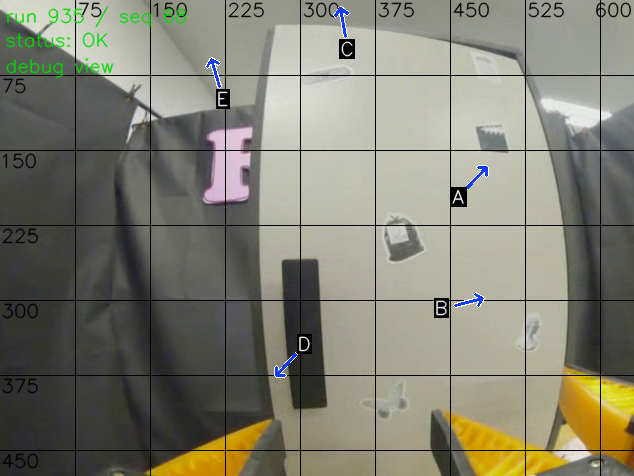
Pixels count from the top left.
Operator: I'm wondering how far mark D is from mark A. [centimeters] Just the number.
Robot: 36.1
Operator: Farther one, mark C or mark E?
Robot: mark E
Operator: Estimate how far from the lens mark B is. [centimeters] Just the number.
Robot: 32.4
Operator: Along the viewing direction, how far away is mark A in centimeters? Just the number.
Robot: 34.6
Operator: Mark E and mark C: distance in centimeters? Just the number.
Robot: 134.9
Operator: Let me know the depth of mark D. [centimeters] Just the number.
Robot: 31.2
